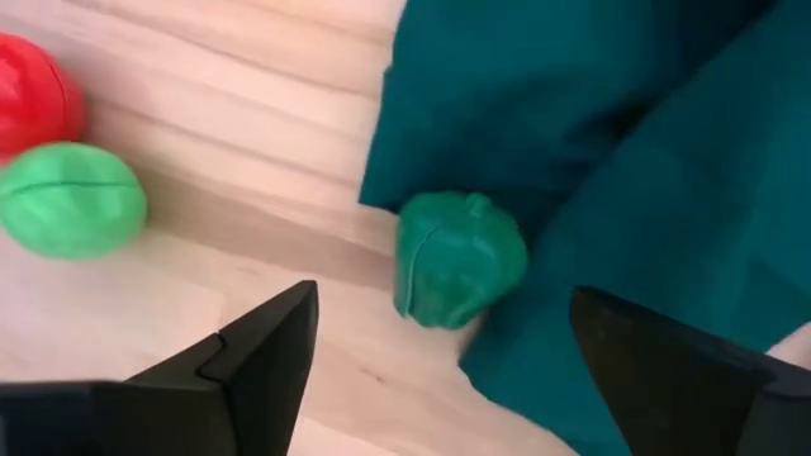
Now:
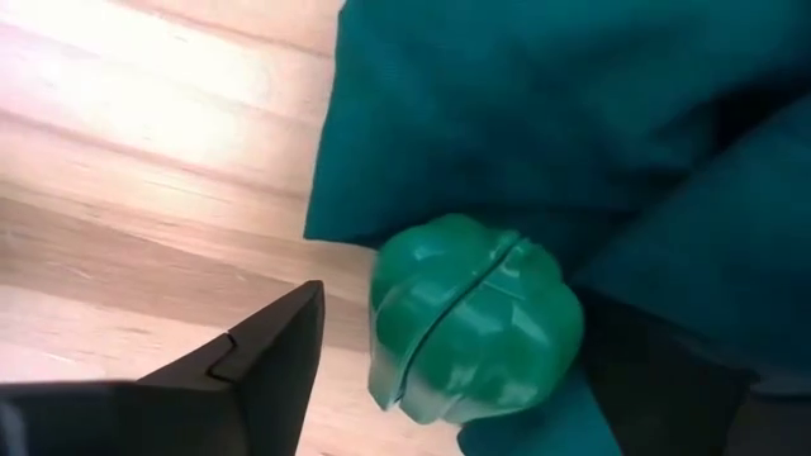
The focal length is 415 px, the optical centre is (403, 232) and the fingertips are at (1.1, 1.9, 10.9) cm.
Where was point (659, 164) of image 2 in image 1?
[575, 159]
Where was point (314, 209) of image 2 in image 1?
[365, 187]
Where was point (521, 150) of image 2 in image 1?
[487, 149]
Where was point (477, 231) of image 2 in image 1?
[458, 194]
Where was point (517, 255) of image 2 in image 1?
[479, 204]
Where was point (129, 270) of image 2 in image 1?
[249, 229]
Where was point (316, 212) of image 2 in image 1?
[365, 188]
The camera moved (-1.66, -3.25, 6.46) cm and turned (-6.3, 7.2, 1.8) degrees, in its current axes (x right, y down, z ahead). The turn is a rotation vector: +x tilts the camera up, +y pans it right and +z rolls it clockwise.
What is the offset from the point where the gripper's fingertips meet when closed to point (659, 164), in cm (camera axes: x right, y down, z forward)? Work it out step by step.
In image 1: (575, 159)
Lens distortion: small
Without the rotation = (575, 159) rotated by (6.3, -7.2, -1.8) degrees = (517, 110)
Disparity in x = 517 - 659 = -142 px
Pixels from centre = 517 - 403 = 114 px
Depth = (focal length * move right - pixels from centre * move ahead) / disparity = (415 * (-1.66) - 114 * 6.46) / (-142) = (-688.9 - 736.44) / (-142) = -1425.34 / (-142) = 10.0 cm
Right of the camera = (x - centre x) * depth / focal length = (659 - 403) * 10.0 / 415 = 6.2 cm
Down from the camera = (y - centre y) * depth / focal length = (164 - 232) * 10.0 / 415 = -1.6 cm
From the fingertips = (right, down, depth) - fingertips = (6.2, -1.6, 10.0) - (1.1, 1.9, 10.9) = (5.1, -3.5, -0.9) cm
If I closed now, would that point be between the fingertips? no
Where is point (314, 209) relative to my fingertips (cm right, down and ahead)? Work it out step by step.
In image 1: (365, 187)
Lens distortion: small
Without the rotation = (365, 187) rotated by (6.3, -7.2, -1.8) degrees = (308, 141)
Disparity in y = 141 - 209 = -68 px
Pixels from centre = 141 - 232 = -91 px
Depth = (focal length * move down - pixels from centre * move ahead) / disparity = (415 * (-3.25) - (-91) * 6.46) / (-68) = (-1348.75 - (-587.86)) / (-68) = -760.89 / (-68) = 11.2 cm
Right of the camera = (x - centre x) * depth / focal length = (314 - 403) * 11.2 / 415 = -2.4 cm
Down from the camera = (y - centre y) * depth / focal length = (209 - 232) * 11.2 / 415 = -0.6 cm
From the fingertips = (right, down, depth) - fingertips = (-2.4, -0.6, 11.2) - (1.1, 1.9, 10.9) = (-3.5, -2.5, 0.3) cm
If I closed now, would that point be between the fingertips? no
